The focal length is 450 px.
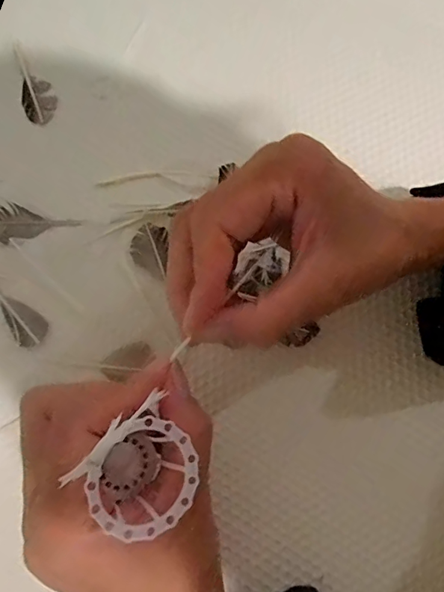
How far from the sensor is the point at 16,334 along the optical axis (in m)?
0.252

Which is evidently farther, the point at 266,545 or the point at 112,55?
the point at 112,55

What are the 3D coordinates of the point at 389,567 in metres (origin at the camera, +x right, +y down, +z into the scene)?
(0.088, 0.143, 0.236)

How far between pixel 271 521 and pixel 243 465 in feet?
0.103

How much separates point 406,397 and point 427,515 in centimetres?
6.1

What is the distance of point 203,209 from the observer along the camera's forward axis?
6.94 inches

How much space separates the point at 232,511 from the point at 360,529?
2.71 inches

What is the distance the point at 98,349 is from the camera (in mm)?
251

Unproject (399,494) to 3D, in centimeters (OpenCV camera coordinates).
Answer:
(9.5, 10.6, 24.1)

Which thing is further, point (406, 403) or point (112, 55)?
point (112, 55)

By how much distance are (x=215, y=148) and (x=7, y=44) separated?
6.02 inches

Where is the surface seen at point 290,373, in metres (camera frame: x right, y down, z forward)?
(0.038, 0.043, 0.250)

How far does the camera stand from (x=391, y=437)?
0.806ft

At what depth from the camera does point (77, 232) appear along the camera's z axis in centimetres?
26.6

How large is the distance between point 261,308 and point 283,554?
0.142m

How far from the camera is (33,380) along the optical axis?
0.819ft

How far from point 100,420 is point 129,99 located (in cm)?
21.6

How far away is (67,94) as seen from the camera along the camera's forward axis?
288 mm

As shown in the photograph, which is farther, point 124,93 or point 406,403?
point 124,93

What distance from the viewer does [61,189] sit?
272 millimetres

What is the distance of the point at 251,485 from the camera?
241mm
